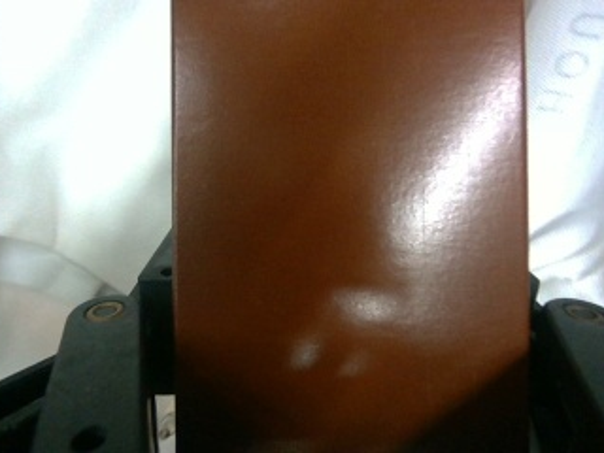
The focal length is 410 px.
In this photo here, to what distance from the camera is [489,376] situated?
2.74 inches

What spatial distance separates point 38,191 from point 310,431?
157 millimetres

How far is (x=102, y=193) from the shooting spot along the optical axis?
7.22 inches

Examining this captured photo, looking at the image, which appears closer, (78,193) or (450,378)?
(450,378)

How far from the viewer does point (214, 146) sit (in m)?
0.068

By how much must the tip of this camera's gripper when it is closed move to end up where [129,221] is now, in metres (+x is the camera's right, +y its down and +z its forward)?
(-0.084, -0.004, 0.074)

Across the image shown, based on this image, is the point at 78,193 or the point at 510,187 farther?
the point at 78,193

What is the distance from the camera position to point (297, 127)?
6.9cm

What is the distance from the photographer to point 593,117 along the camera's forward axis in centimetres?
13.5

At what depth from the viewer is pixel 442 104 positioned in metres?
0.069

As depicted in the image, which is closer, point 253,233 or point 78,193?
point 253,233

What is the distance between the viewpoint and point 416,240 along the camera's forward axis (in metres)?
0.069

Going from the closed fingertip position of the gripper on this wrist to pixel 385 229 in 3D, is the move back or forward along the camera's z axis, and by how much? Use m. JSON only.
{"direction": "back", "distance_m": 0.043}

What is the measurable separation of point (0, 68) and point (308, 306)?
152 millimetres

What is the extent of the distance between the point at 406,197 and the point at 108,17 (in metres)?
0.164

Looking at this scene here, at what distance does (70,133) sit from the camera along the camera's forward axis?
17.4 cm

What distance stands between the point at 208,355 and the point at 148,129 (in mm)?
142

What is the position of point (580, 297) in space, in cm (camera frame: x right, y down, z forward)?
(8.4, 2.1, 12.7)

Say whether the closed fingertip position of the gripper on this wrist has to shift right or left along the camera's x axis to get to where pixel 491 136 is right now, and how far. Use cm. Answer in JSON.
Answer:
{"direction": "right", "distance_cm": 2.7}

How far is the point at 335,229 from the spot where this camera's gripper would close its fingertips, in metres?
0.043

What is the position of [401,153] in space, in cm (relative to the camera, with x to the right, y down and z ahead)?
(1.6, -1.2, 6.9)

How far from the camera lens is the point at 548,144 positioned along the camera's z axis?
138 millimetres

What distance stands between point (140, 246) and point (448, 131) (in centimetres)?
15.7

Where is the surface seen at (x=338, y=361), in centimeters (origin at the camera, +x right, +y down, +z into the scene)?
(0.6, 2.3, 6.9)

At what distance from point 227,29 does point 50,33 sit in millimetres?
131
